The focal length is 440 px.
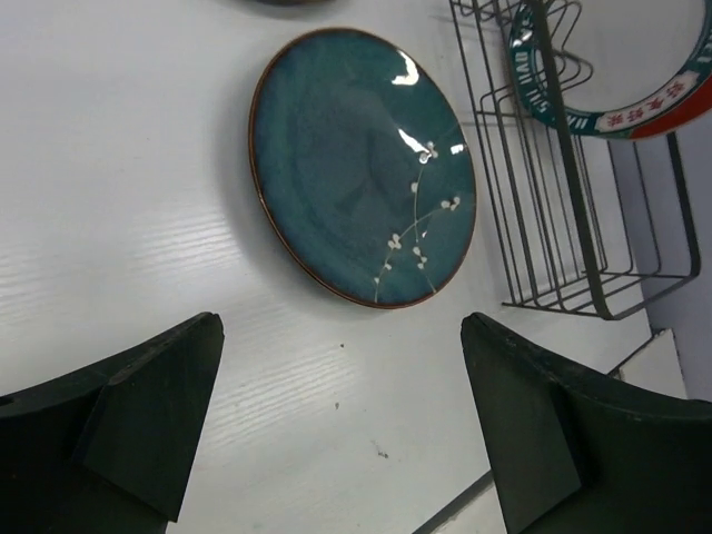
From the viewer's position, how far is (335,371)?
316mm

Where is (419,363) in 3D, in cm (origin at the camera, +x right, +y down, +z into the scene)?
(5.1, 7.5, 36.5)

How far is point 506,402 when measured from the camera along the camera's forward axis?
10.9cm

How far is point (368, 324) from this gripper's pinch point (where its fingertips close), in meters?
0.191

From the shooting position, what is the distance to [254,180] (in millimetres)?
270

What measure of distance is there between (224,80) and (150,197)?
97mm

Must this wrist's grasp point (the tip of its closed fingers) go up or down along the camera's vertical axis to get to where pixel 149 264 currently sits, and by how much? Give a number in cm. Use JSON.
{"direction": "up", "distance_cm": 2.2}

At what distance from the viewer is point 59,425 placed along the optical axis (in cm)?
7.0

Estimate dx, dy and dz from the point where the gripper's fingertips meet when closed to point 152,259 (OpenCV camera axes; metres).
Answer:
(-0.114, -0.024, 0.101)

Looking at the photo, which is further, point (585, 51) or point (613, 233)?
point (613, 233)

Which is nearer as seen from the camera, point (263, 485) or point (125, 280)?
point (125, 280)

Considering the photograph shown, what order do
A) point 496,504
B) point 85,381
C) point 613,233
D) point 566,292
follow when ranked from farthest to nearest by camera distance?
point 613,233 > point 566,292 > point 496,504 > point 85,381

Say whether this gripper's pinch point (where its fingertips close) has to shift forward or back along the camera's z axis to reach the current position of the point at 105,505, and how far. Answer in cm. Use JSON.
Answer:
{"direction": "back", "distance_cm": 6.7}

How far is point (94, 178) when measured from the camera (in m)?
0.237

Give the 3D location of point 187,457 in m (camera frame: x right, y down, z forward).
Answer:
(-0.048, 0.052, 0.121)

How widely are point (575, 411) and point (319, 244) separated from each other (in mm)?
237

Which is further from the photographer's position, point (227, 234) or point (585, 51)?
point (585, 51)

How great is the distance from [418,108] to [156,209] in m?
0.231

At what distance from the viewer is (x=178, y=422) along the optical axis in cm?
11.5

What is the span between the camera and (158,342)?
0.113 meters

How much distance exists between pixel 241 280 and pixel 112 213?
83mm

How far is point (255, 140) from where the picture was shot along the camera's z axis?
0.888ft

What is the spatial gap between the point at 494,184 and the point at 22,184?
0.394 meters

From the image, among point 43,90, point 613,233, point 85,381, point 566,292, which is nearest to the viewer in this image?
point 85,381

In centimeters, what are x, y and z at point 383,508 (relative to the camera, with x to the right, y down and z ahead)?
(1.8, 17.8, 32.7)

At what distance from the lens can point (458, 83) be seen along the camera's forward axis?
440mm

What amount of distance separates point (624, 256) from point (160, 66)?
0.629 m
